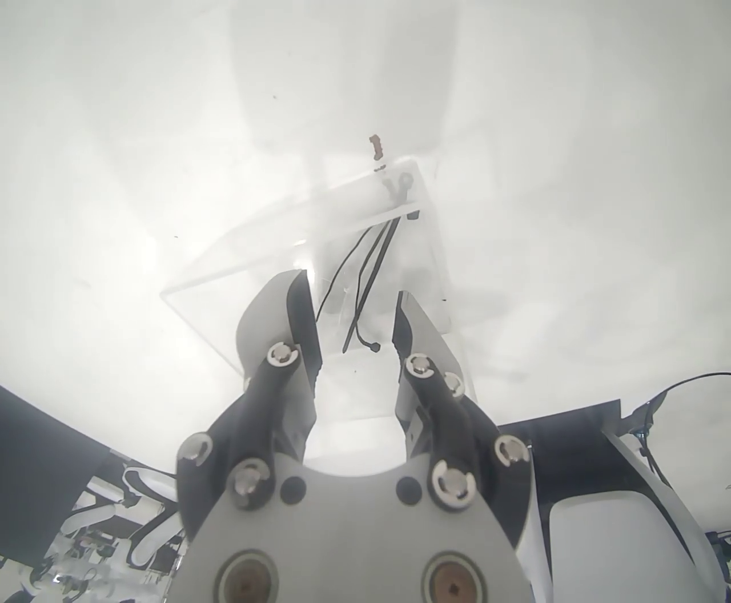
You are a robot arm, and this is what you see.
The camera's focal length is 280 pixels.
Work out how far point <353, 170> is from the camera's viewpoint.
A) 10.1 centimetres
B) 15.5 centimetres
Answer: A) 10.1 centimetres
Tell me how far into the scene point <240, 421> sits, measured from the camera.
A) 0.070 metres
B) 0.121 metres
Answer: A) 0.070 metres
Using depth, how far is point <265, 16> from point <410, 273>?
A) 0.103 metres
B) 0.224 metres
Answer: A) 0.103 metres
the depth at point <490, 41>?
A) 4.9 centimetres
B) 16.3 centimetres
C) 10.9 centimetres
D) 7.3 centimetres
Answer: D) 7.3 centimetres
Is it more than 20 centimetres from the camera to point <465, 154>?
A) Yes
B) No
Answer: B) No
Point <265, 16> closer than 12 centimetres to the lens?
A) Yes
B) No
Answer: A) Yes
